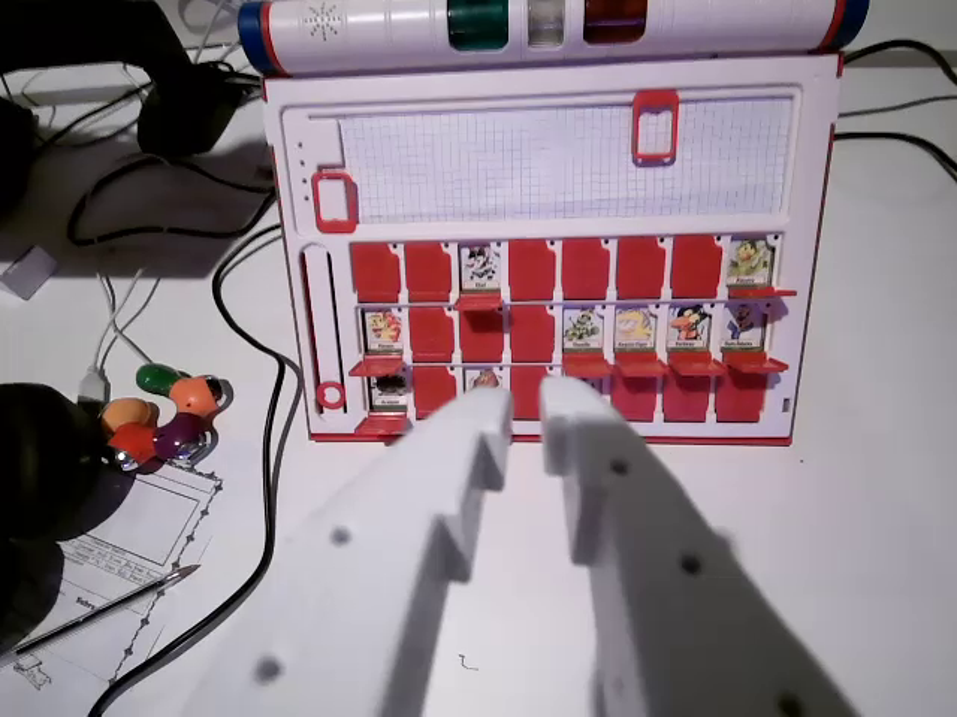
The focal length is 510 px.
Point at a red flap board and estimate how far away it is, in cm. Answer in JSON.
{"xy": [426, 262], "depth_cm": 31.0}
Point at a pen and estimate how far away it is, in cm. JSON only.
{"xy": [168, 581], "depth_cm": 31.3}
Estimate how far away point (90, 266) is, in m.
0.456
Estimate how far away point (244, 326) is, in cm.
40.7
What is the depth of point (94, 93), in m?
0.610
